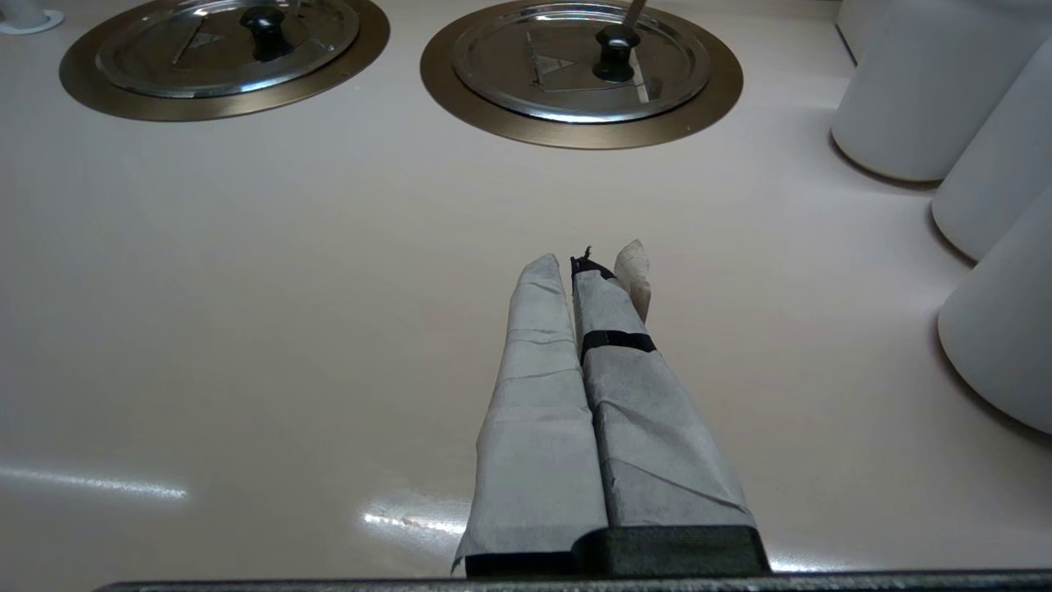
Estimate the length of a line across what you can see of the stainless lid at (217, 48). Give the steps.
Physical size: about 24.7 cm
Edge pixels: (100, 48), (346, 48)
Apparent size = 346 - 100 = 246 px
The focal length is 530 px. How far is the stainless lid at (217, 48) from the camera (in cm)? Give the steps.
Depth = focal length * physical size / apparent size = 530 * 24.7 / 246 = 53.2 cm
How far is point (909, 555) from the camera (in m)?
0.239
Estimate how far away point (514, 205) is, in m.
0.392
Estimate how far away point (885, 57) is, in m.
0.371
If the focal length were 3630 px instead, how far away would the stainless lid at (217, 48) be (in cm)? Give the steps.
Depth = focal length * physical size / apparent size = 3630 * 24.7 / 246 = 364.5 cm
